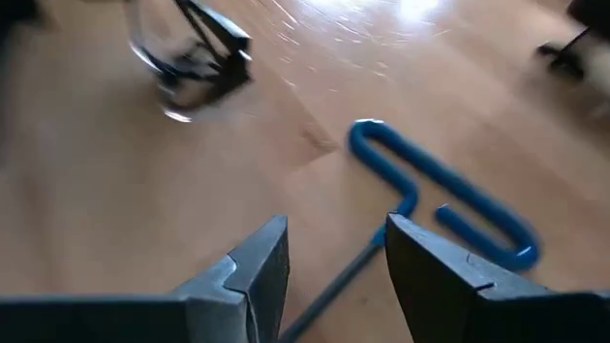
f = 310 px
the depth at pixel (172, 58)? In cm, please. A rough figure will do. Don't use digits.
Nineteen centimetres
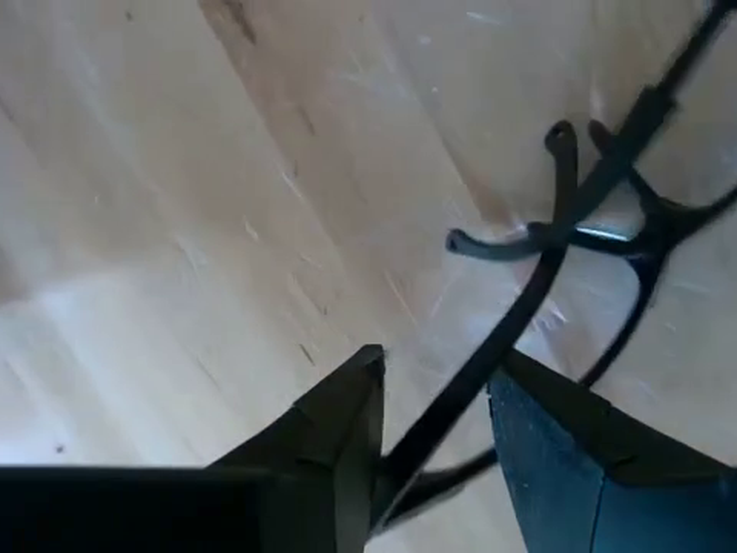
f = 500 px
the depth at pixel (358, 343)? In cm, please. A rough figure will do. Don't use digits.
Sixteen centimetres
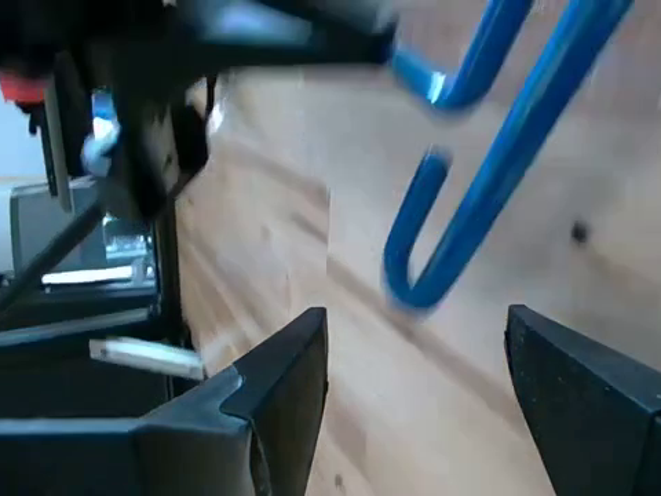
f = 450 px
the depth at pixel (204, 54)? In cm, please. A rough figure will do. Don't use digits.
Thirteen centimetres
